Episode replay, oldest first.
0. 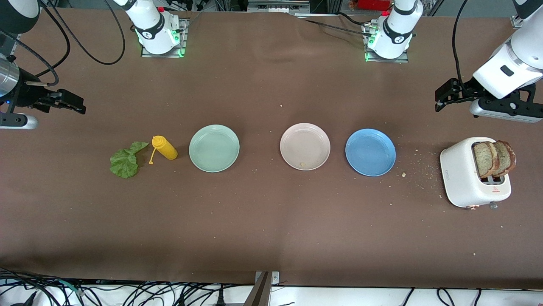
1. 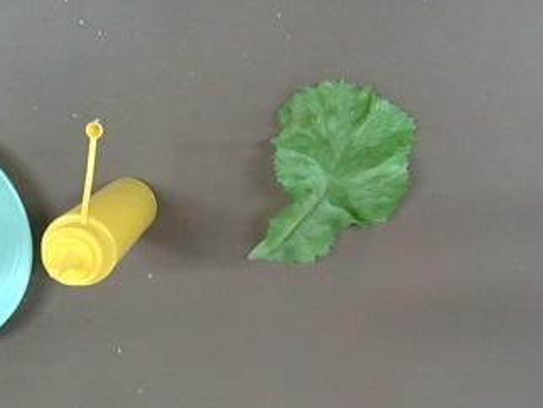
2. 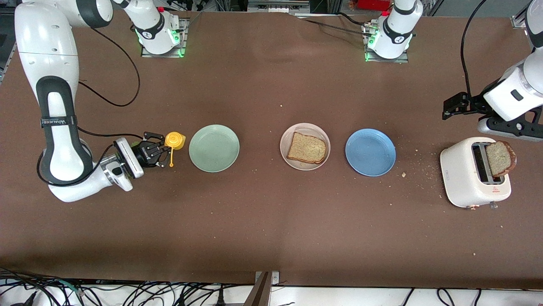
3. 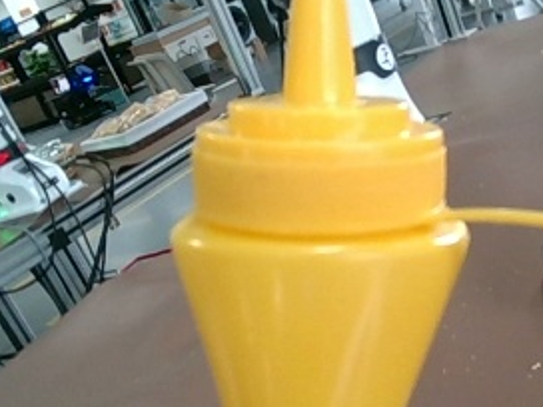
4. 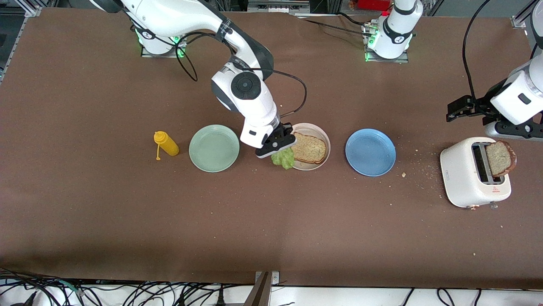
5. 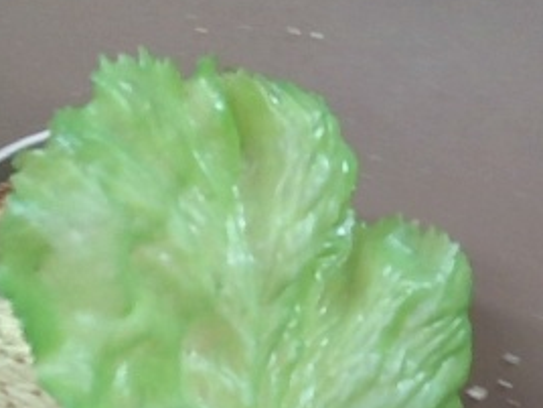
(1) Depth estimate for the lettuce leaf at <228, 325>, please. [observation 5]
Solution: Close to 14.2 centimeters.
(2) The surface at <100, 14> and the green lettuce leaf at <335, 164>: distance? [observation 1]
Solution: It comes to 21.9 centimeters.
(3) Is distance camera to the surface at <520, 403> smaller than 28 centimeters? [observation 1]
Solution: no
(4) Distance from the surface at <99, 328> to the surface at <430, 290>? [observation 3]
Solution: Approximately 82.2 centimeters.
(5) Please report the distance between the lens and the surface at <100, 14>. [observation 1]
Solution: Depth: 52.0 centimeters.
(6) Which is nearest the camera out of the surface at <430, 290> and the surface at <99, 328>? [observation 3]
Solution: The surface at <430, 290> is closer to the camera.
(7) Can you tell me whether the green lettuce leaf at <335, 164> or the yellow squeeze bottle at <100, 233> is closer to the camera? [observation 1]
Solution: The yellow squeeze bottle sits closer.
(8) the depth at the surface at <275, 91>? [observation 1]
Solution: Somewhere near 53.0 centimeters.
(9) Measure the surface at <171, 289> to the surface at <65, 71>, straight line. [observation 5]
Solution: That's roughly 22.0 centimeters.
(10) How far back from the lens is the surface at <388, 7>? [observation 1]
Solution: Looks like 51.5 centimeters.
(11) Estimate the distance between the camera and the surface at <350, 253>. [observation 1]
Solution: 55.6 centimeters.
